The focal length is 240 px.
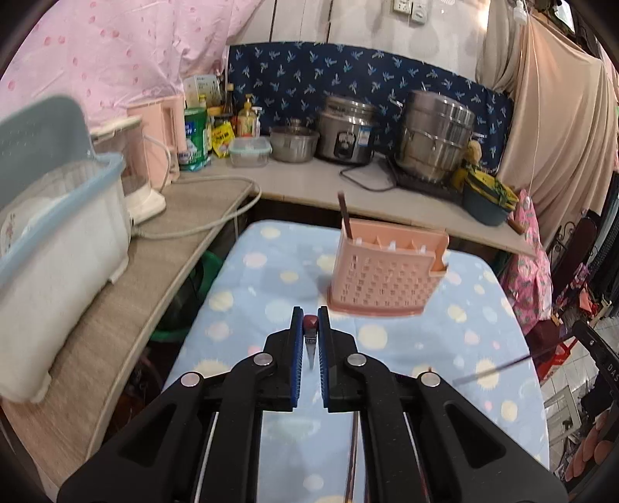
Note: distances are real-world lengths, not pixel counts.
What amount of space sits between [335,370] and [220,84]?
1.30 meters

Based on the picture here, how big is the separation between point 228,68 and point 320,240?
1026 millimetres

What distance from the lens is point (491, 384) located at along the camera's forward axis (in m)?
0.28

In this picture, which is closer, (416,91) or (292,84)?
(416,91)

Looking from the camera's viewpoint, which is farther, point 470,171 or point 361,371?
point 470,171

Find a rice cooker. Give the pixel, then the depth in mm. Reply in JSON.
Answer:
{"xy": [347, 131], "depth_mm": 768}

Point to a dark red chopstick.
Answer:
(310, 351)

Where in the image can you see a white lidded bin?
(57, 232)

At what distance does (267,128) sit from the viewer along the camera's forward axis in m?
1.10

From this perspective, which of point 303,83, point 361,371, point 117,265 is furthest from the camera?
point 303,83

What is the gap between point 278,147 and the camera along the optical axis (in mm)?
790

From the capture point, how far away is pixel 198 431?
0.05m

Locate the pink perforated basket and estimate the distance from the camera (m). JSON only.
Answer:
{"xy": [386, 274], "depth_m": 0.336}

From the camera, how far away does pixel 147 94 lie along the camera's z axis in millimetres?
493

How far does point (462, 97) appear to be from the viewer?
79.0 cm

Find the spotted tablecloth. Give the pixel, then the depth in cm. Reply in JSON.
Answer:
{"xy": [386, 348], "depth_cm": 34.3}

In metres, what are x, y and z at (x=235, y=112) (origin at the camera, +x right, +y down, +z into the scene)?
(-0.326, -0.608, 0.878)

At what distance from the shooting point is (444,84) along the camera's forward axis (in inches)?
30.34

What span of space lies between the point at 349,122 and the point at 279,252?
1.842 feet

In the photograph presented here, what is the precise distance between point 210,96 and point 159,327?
969 mm

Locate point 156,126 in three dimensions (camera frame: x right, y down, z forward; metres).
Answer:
(-0.378, -0.307, 0.436)

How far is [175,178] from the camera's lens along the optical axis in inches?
22.75
